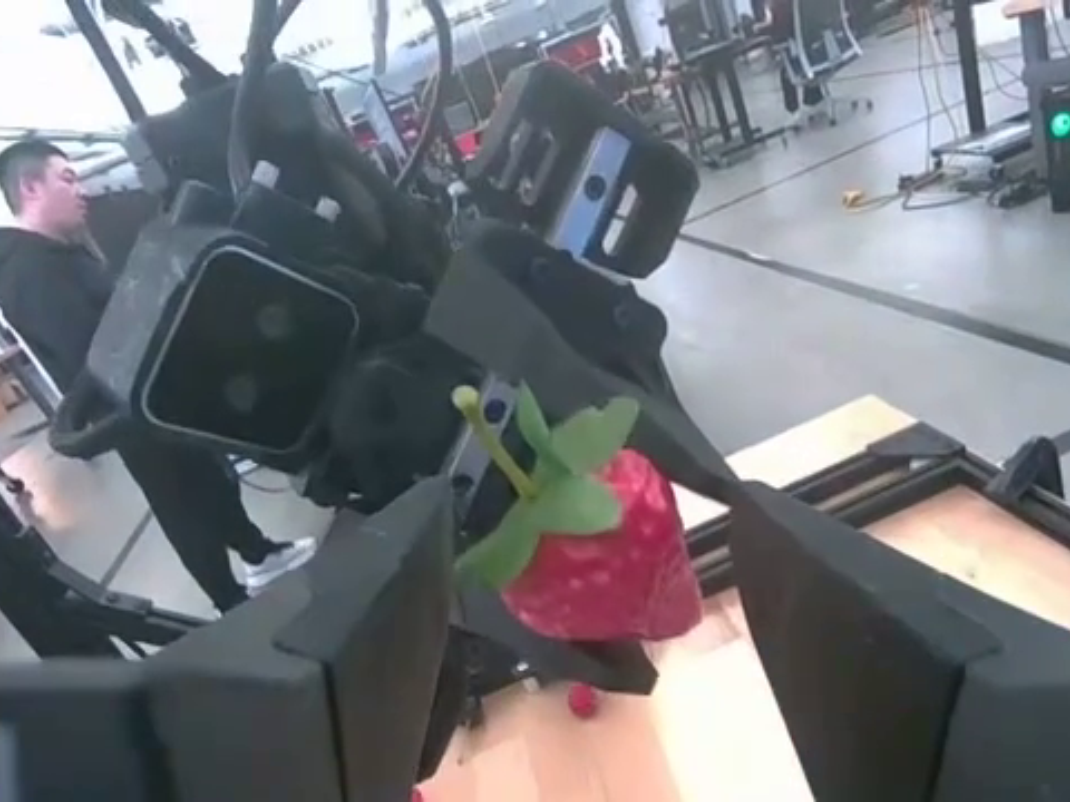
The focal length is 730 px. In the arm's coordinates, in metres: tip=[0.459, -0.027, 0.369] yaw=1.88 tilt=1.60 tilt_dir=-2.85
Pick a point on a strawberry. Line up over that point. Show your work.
Strawberry: at (585, 560)
Where the gripper would land: (608, 520)
Error right in the picture ≈ -0.005 m
Error up in the picture ≈ -0.004 m
Picture right, in the arm's axes = (cos(yaw), sin(yaw)) = (cos(1.88), sin(1.88)) = (-0.304, 0.953)
Picture up, in the arm's axes = (-sin(yaw), cos(yaw)) = (-0.953, -0.304)
Move = error right × picture right + error up × picture up = -0.005 × (-0.304, 0.953) + (-0.004) × (-0.953, -0.304) = (0.005, -0.004) m
Goal = tip + move = (0.459, -0.027) + (0.005, -0.004) = (0.464, -0.031) m
Length of the move = √(0.005² + (-0.004)²) = 0.006 m
Already lined up (within 0.02 m)? 0.006 < 0.02, so yes
